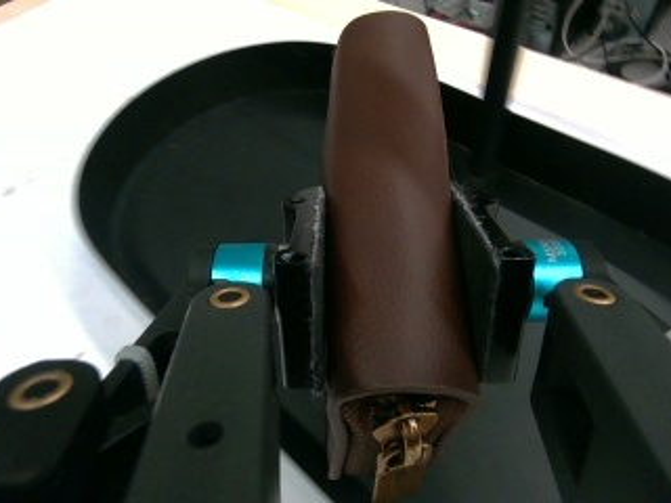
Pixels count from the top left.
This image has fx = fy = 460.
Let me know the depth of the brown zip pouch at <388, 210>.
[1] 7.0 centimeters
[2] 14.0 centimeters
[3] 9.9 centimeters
3
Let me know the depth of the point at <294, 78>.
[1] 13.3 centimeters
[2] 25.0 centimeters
2
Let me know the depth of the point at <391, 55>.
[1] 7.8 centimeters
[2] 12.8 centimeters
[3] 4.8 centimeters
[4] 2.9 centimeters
2
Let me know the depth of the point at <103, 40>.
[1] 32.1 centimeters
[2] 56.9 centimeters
1
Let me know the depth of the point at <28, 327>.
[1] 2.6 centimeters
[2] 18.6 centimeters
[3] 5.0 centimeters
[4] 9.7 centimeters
2
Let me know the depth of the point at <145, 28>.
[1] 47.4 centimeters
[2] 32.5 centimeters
2
